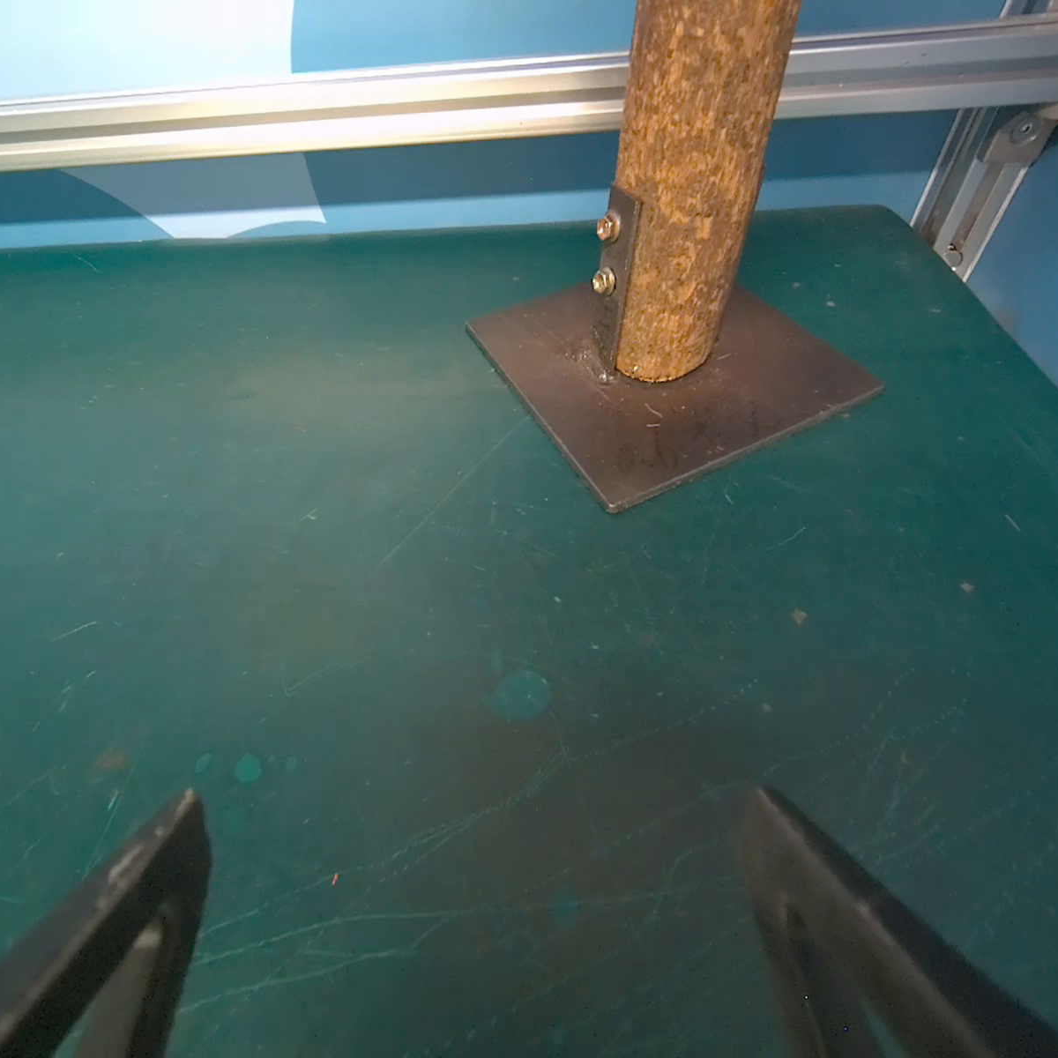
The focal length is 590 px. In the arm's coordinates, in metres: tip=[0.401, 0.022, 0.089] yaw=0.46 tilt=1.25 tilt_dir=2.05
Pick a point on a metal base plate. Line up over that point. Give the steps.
Metal base plate: pixel (716, 430)
Spot straight below the gripper: (486, 946)
Gap right in the image ≈ 0.106 m
Gap up in the image ≈ 0.176 m
Image right, in the arm's axes = (cos(yaw), sin(yaw)) = (cos(0.46), sin(0.46)) = (0.896, 0.444)
Image up, in the arm's axes = (-sin(yaw), cos(yaw)) = (-0.444, 0.896)
Move = gap right * image right + gap up * image up = 0.106 * (0.896, 0.444) + 0.176 * (-0.444, 0.896) = (0.017, 0.205) m
New position = tip + move = (0.401, 0.022) + (0.017, 0.205) = (0.418, 0.227) m
Length of the move = sqrt(0.017^2 + 0.205^2) = 0.206 m
Lined up before the move (within 0.02 m)? 0.206 >= 0.02, so no
